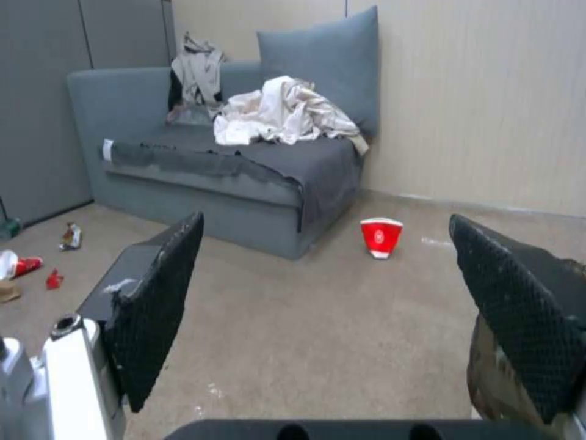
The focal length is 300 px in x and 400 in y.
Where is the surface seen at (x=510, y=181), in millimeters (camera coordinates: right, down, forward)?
(1023, -147, 1410)

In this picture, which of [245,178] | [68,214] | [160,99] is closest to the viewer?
[245,178]

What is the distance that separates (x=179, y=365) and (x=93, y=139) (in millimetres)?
1274

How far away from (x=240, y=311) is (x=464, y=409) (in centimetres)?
56.7

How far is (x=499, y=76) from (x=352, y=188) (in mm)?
744

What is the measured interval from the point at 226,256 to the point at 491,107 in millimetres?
1278

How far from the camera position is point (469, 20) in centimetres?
131.9

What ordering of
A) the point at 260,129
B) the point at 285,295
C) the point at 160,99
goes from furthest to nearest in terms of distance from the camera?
the point at 160,99 > the point at 260,129 > the point at 285,295

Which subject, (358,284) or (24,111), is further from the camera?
(24,111)

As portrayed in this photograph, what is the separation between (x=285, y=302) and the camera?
2.929 ft

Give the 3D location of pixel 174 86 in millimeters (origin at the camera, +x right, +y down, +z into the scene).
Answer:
(-748, -642, 1866)

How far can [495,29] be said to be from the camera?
4.232ft

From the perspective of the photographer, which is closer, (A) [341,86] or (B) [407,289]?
(B) [407,289]

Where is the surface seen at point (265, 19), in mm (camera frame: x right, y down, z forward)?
(-162, -875, 1706)

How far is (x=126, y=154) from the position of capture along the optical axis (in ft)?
4.608

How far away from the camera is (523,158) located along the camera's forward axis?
136.7cm

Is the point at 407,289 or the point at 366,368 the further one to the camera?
the point at 407,289

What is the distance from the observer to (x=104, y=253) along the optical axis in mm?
1187

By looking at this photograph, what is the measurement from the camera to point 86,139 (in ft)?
5.054

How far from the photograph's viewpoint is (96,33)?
1.594 meters

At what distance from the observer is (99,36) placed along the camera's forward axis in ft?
5.264

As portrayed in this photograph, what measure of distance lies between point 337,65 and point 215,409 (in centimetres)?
125.5

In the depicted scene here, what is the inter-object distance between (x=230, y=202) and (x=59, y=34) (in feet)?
3.787
